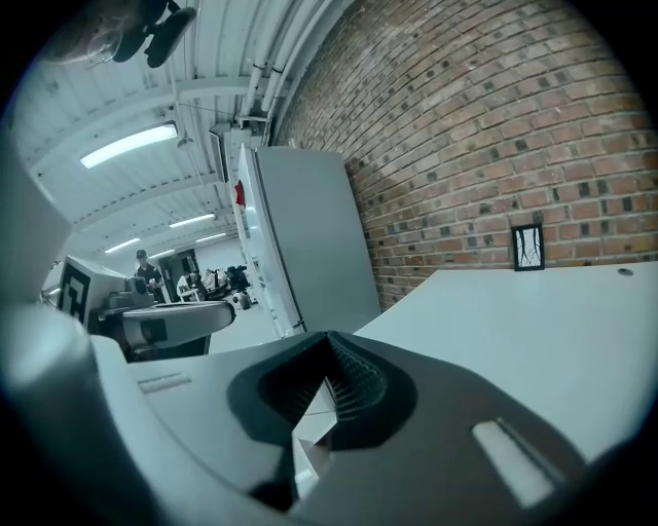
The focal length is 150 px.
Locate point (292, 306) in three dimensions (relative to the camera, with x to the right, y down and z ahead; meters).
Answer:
(-0.162, 0.218, 0.634)

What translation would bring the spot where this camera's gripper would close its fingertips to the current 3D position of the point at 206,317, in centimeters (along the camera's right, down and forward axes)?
(-10.5, 0.3, 0.5)

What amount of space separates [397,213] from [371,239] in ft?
0.821

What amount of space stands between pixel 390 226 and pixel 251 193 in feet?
2.280

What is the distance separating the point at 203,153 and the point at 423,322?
10.319 feet

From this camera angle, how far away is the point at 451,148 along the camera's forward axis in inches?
16.68

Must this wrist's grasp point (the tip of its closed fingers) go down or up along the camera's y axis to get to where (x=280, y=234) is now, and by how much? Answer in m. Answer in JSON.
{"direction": "up", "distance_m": 0.143}

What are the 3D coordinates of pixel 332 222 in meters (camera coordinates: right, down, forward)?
(0.011, -0.170, 0.774)

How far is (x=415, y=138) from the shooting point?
0.521 m

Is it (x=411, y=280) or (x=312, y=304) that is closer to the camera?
(x=312, y=304)

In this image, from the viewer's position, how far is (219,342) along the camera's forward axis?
190.6cm

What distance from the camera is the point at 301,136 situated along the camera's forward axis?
1.226 m

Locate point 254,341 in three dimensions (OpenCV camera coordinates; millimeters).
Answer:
(-1031, 1166, 1823)

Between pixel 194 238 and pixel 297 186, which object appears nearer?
pixel 297 186

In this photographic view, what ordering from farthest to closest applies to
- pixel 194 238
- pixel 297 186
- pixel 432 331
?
pixel 194 238, pixel 297 186, pixel 432 331

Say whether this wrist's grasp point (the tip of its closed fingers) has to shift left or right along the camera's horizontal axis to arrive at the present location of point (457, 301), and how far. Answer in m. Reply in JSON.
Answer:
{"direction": "right", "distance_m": 0.372}

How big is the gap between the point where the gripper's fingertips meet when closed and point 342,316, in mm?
720

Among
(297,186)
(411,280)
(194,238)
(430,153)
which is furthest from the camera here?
(194,238)

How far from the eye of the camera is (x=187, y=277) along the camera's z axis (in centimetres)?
382.3

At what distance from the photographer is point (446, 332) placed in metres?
0.278

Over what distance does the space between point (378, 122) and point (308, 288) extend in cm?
89.5

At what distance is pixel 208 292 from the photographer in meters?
3.505

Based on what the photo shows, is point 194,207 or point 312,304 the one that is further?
point 194,207

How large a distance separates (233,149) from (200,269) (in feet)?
10.533

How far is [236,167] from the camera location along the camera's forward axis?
1130 mm

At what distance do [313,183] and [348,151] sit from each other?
1.249 feet

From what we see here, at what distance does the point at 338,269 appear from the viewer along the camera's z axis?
77.5cm
